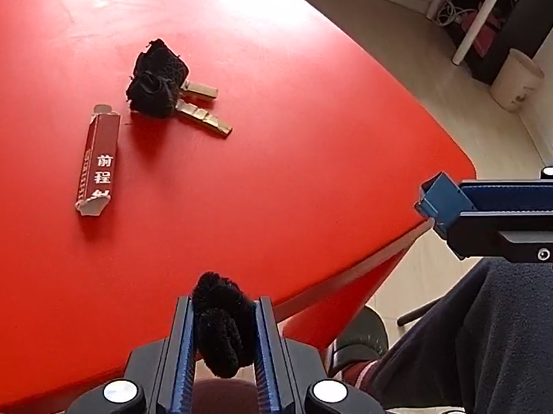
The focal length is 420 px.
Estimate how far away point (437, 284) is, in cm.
87.3
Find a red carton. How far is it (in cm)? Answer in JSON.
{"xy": [100, 171], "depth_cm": 25.5}
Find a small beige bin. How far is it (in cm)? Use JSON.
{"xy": [516, 78], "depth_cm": 137.6}
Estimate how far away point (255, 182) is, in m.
0.292
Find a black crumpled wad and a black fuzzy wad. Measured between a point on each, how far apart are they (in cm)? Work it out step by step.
Black crumpled wad: at (155, 78), depth ~ 29.0 cm
Black fuzzy wad: at (216, 331), depth ~ 11.0 cm
Difference across the image ~ 13.7 cm
Depth difference = 29.0 - 11.0 = 18.0 cm
Total distance = sqrt(difference across the image**2 + depth difference**2) = sqrt(13.7**2 + 18.0**2) = 22.6 cm
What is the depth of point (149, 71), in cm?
29.6
